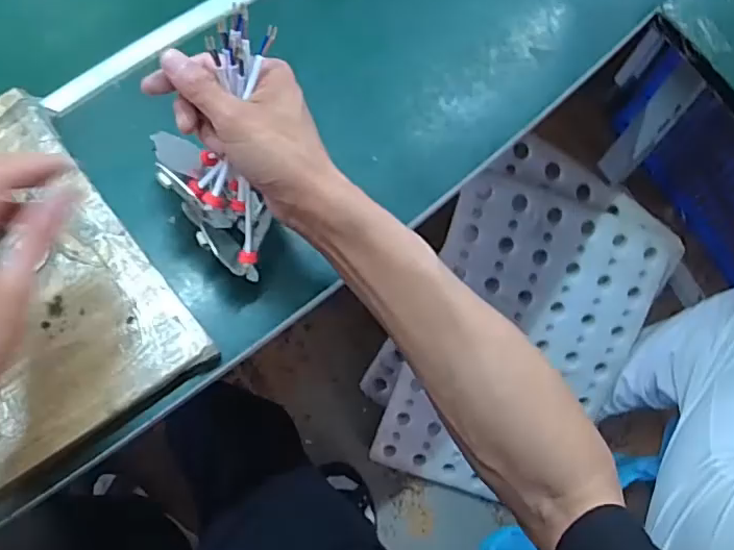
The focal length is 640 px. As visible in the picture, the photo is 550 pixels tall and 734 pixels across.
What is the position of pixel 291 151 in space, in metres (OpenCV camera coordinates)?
(-0.042, -0.072, 0.371)

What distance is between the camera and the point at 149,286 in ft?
1.39

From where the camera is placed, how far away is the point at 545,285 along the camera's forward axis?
1.04 m

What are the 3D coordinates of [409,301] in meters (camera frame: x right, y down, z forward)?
(0.026, 0.015, 0.388)

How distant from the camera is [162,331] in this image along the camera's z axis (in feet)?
1.36

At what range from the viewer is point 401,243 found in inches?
15.06

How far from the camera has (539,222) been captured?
39.40 inches

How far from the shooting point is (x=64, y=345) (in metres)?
0.40

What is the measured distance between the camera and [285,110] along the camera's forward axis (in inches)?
14.83

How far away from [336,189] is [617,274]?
2.537 ft

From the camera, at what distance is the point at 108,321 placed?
408mm

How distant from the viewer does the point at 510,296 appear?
1.05 metres

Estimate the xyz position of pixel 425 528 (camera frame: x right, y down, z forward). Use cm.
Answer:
(13.8, 46.7, 115.9)
